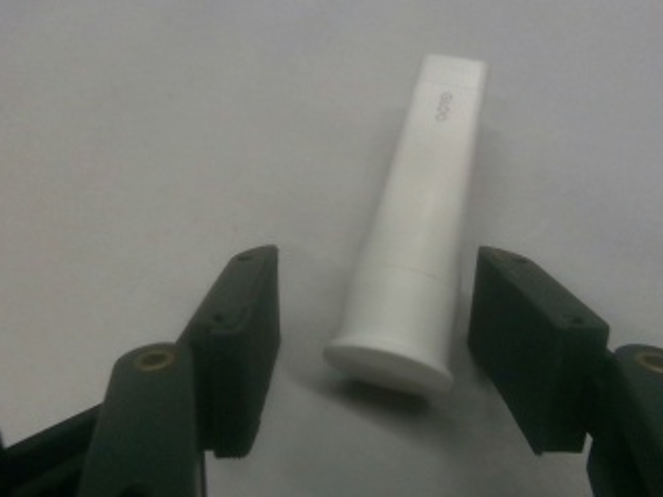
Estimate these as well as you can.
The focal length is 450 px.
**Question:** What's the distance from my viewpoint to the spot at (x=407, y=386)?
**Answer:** 3.7in

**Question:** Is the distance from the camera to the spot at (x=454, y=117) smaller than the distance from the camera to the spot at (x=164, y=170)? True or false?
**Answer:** True

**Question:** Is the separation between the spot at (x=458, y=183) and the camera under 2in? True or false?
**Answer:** False

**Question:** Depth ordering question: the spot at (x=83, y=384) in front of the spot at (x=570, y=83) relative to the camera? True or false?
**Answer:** True

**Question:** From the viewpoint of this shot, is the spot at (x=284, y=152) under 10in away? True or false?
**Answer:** True

